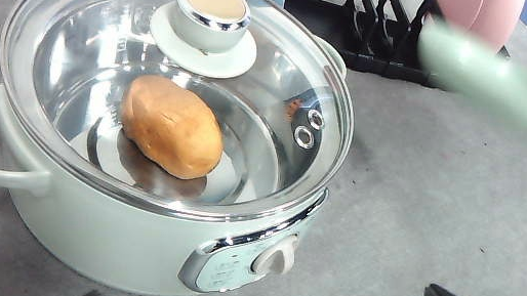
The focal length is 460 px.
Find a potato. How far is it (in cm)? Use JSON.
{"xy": [168, 121], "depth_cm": 35.1}
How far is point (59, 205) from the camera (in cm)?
28.3
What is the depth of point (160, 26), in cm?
29.6
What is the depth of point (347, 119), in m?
0.36
